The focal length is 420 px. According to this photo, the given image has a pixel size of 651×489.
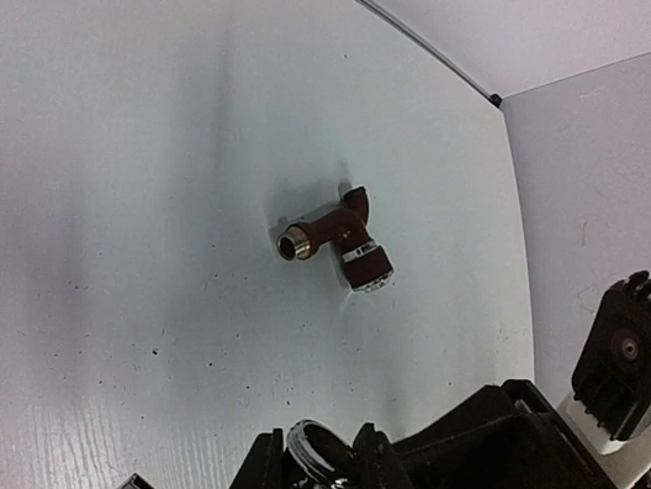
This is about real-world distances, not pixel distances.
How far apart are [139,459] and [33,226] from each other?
0.474ft

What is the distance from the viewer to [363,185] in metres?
0.36

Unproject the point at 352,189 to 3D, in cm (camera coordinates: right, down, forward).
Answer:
(2.3, -4.7, 35.7)

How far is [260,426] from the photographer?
27.1 centimetres

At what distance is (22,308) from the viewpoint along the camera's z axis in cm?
17.8

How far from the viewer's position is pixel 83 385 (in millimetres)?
194

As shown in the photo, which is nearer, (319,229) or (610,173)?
(319,229)

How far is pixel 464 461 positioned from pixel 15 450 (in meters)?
0.22

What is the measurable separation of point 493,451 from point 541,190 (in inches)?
26.43

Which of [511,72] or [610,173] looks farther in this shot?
[511,72]

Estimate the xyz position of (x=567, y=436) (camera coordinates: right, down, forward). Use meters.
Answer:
(0.097, 0.078, 0.138)

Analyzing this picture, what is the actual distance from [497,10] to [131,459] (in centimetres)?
66.5

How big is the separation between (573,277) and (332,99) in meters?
0.55

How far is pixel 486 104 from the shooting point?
681mm

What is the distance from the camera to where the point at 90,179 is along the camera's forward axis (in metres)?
0.21

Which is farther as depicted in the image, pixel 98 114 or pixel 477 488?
pixel 98 114

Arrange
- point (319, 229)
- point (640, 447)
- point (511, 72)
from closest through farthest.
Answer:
point (640, 447) < point (319, 229) < point (511, 72)

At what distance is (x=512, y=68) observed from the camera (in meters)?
0.66

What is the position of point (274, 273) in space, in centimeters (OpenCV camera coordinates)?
(-3.7, 2.1, 30.1)

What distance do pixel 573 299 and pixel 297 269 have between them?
1.892ft

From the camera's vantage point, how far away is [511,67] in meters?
0.66

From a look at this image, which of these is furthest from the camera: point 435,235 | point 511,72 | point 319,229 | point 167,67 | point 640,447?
point 511,72

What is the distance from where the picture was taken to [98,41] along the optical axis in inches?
8.83
